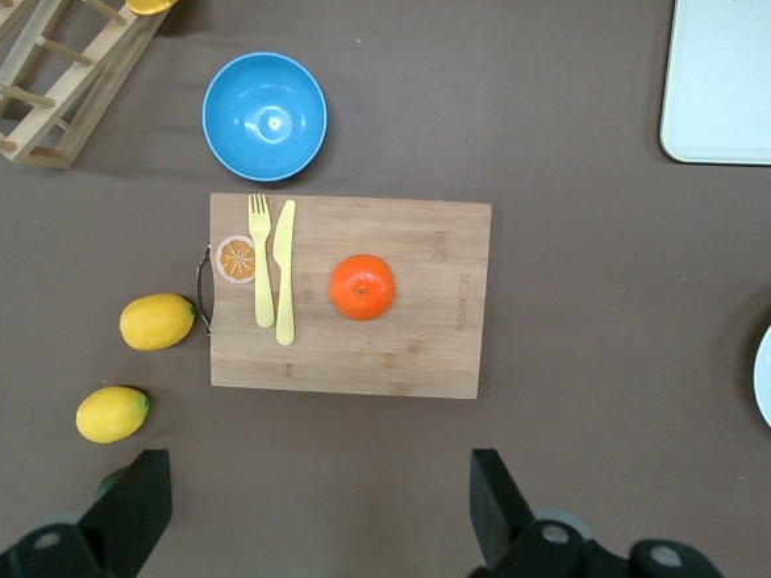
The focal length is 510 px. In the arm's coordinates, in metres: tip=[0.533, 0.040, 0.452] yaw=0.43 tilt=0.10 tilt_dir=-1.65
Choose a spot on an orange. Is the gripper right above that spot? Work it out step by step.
Orange: at (362, 287)
Where the gripper would land: (363, 258)
Error right in the image ≈ 0.000 m
Error up in the image ≈ -0.028 m
Image right, in the arm's axes = (cos(yaw), sin(yaw)) = (cos(0.43), sin(0.43)) = (0.909, 0.417)
Image up, in the arm's axes = (-sin(yaw), cos(yaw)) = (-0.417, 0.909)
Move = error right × image right + error up × image up = 0.000 × (0.909, 0.417) + (-0.028) × (-0.417, 0.909) = (0.012, -0.025) m
Goal = tip + move = (0.533, 0.040) + (0.012, -0.025) = (0.545, 0.015) m
Length of the move = √(0.012² + (-0.025)²) = 0.028 m
Lined up (within 0.02 m)? 0.028 ≥ 0.02, so no
